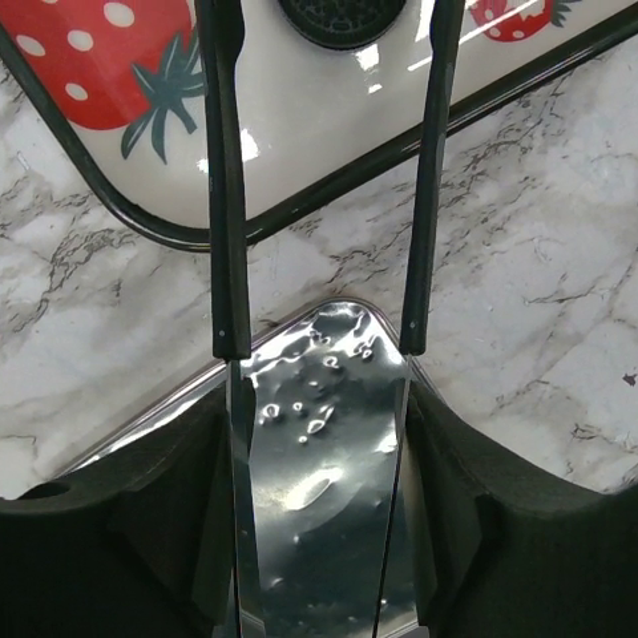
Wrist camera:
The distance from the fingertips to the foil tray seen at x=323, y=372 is 76 mm.
